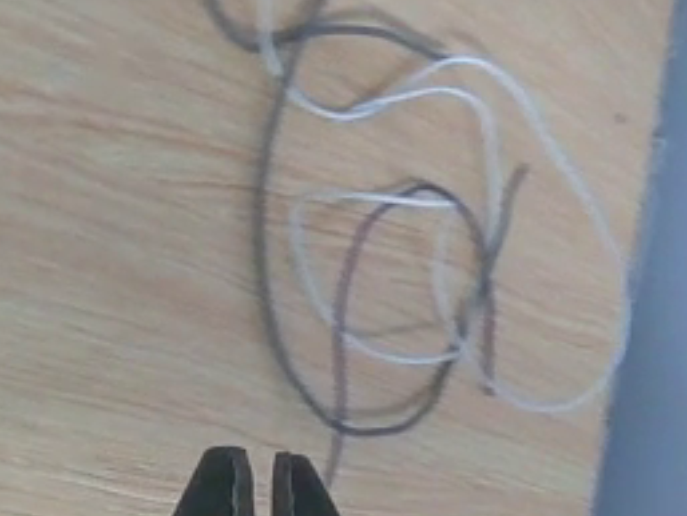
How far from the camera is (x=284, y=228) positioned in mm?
326

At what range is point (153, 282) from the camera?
0.947 ft

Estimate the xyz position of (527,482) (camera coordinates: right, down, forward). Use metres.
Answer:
(0.077, 0.094, 0.435)

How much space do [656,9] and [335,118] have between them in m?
0.227

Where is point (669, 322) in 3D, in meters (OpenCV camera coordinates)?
(0.168, 0.034, 0.549)

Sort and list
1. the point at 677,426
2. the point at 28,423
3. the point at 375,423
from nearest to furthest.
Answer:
the point at 28,423 → the point at 375,423 → the point at 677,426

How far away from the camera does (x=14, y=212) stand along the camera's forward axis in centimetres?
25.7

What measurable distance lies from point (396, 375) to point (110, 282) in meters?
0.126

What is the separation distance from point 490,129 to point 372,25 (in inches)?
2.43

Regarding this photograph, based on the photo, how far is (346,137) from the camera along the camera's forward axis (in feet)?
1.134

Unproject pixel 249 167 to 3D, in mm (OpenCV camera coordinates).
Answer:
(-28, -27, 314)

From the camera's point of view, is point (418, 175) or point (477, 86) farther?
point (477, 86)

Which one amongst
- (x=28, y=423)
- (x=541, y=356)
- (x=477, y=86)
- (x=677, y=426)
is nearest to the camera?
(x=28, y=423)

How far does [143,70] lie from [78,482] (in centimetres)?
11.1

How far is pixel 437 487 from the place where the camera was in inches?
15.30

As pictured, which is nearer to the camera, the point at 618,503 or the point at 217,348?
the point at 217,348

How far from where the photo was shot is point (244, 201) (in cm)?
31.3

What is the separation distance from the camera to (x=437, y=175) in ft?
1.253

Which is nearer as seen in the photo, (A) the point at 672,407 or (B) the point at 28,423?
(B) the point at 28,423

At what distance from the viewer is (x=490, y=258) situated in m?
0.406

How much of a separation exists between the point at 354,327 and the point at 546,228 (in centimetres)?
12.2

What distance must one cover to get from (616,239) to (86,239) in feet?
0.928

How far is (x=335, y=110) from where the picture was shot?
1.117ft
